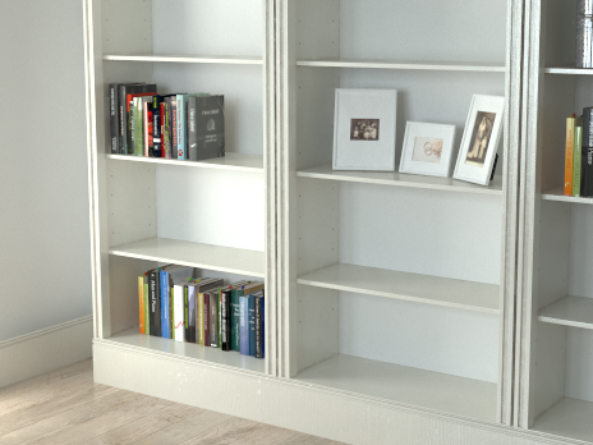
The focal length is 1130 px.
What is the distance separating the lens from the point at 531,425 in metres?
3.78

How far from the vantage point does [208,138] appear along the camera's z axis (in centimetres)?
458

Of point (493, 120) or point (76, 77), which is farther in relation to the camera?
point (76, 77)

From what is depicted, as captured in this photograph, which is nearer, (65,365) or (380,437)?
(380,437)

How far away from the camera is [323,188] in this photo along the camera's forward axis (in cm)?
441

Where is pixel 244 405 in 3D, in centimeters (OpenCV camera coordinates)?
(-20, 71, 445)

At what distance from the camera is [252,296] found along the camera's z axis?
14.9 feet

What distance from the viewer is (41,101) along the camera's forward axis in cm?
500

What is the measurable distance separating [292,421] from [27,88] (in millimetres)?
1857

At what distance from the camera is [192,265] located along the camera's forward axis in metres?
4.57

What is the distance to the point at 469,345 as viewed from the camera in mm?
4273

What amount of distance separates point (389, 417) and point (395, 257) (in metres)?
0.66

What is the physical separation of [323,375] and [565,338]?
93cm

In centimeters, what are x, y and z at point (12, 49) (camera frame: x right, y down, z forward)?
(-120, -73, 484)

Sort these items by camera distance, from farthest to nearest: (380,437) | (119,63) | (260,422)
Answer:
(119,63), (260,422), (380,437)

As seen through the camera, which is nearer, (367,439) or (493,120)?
(493,120)

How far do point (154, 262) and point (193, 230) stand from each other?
268 millimetres

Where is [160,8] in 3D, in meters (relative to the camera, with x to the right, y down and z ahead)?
(-0.59, -0.92, 4.90)

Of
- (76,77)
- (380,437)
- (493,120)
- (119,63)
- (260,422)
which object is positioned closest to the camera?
(493,120)

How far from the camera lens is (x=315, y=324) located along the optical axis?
4459mm

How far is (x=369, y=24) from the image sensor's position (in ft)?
14.1

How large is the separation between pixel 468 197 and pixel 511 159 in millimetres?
543

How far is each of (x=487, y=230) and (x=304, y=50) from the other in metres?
0.95
